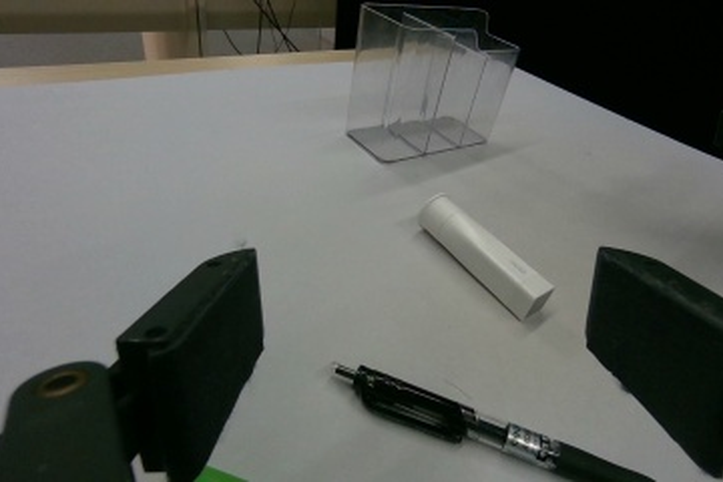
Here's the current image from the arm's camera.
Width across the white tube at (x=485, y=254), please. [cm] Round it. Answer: Around 3 centimetres across.
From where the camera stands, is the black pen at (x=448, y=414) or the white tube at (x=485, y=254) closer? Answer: That would be the black pen.
